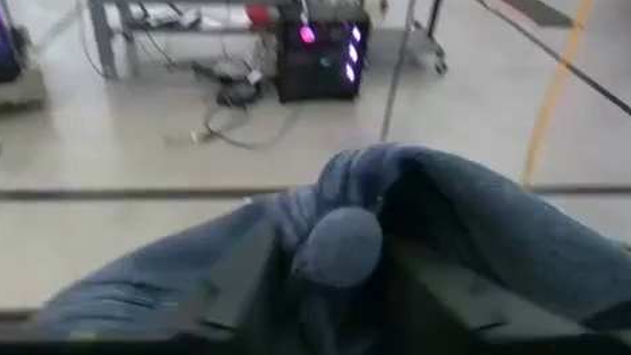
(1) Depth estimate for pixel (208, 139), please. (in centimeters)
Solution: Its depth is about 209.3 centimeters.
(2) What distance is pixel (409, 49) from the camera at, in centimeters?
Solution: Roughly 286.1 centimeters.
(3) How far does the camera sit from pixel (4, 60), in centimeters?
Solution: 197.2 centimeters, roughly.
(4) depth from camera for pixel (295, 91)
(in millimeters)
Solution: Around 2410 millimeters.
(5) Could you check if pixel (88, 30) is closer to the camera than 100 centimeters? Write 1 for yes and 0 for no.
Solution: 0
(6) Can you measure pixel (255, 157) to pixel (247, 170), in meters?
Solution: Just about 0.103 meters.
